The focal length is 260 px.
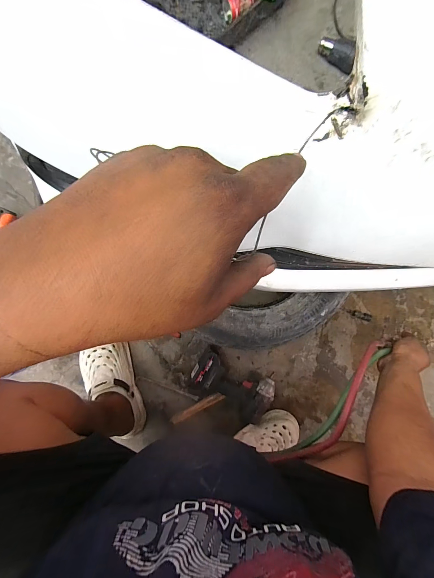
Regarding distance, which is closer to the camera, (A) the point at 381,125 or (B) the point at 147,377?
(A) the point at 381,125

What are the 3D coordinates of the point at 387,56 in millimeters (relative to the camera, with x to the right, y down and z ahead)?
(111, -151, 169)

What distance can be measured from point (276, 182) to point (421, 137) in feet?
0.526

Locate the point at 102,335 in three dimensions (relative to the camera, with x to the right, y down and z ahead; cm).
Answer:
(-4.7, 1.9, 10.7)

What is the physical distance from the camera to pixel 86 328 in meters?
0.101

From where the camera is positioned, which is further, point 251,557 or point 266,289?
point 266,289

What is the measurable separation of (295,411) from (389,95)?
781 mm

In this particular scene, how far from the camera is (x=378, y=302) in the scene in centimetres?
79.8

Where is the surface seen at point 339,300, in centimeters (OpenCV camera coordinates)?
(29.0, 2.7, 61.4)

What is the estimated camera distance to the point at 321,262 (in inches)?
18.25

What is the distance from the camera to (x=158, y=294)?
0.108m

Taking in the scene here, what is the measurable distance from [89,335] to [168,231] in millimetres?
52

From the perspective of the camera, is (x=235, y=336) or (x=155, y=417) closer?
(x=235, y=336)

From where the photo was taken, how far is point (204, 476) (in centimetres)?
32.8

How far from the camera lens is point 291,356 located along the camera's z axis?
2.558 ft

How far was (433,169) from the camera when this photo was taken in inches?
9.01

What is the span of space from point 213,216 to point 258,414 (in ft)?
2.357

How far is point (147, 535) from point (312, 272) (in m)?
0.494

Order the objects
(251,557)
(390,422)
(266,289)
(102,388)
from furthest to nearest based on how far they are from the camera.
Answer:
(102,388)
(266,289)
(390,422)
(251,557)

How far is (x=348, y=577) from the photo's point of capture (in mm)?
212

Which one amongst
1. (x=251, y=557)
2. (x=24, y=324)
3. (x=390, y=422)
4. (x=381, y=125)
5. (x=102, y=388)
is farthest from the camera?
(x=102, y=388)

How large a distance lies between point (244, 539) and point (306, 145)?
37.6 centimetres

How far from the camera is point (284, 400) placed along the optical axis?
77.4cm
